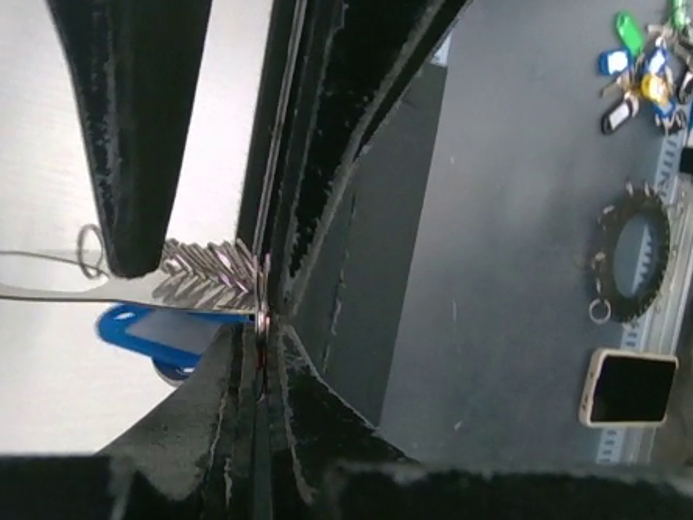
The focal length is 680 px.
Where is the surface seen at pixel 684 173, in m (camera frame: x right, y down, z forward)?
(0.364, -0.094, 0.776)

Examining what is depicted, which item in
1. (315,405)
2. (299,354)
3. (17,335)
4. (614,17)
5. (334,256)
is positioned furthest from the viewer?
(614,17)

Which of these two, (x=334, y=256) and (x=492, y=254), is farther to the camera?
(x=492, y=254)

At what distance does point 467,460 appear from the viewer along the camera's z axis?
609 millimetres

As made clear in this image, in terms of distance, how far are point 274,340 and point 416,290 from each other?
0.415 m

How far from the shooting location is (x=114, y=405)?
38.7 cm

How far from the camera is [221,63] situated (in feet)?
1.311

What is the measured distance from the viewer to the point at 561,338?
0.675 metres

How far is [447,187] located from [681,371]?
597 millimetres

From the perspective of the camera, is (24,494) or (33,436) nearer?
(24,494)

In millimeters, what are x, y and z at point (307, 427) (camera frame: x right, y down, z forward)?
(-5, 22, 87)

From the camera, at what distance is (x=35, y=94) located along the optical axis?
0.334 meters

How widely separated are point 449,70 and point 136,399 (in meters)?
0.330

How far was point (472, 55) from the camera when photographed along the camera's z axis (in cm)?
53.8

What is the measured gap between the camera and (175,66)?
107mm

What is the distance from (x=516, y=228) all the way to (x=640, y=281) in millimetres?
219

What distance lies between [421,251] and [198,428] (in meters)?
0.456

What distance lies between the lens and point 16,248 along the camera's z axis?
1.110ft

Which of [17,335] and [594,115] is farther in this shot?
[594,115]

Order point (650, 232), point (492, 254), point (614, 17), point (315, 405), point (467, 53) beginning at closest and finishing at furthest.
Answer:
point (315, 405), point (467, 53), point (492, 254), point (614, 17), point (650, 232)

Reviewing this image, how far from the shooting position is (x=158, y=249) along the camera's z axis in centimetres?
11.8

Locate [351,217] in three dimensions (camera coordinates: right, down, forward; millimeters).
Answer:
(2, -30, 482)

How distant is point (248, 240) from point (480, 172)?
8.84 inches
